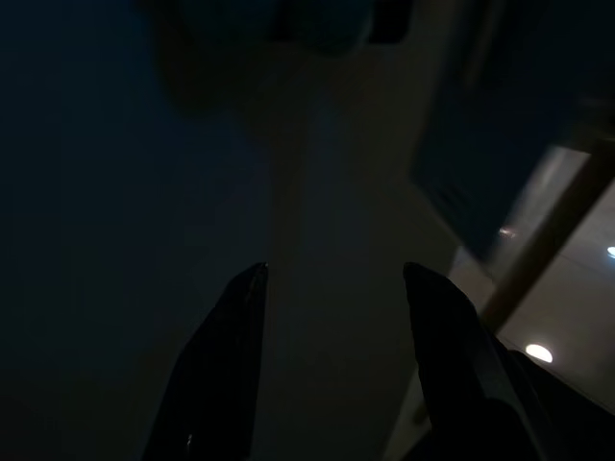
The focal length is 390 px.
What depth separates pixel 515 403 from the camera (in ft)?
0.206
